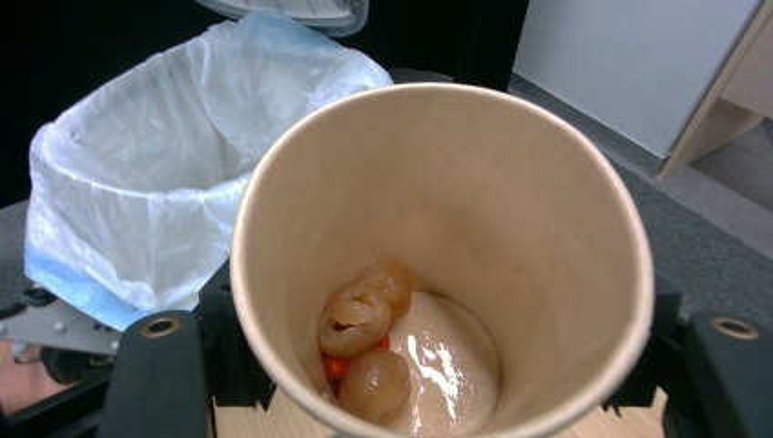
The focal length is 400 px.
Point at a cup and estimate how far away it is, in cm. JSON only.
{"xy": [432, 176], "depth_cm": 11.3}
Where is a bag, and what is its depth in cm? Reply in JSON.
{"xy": [146, 156], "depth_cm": 31.3}
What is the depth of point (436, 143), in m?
0.102
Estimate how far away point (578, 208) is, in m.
0.084
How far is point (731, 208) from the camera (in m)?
1.293
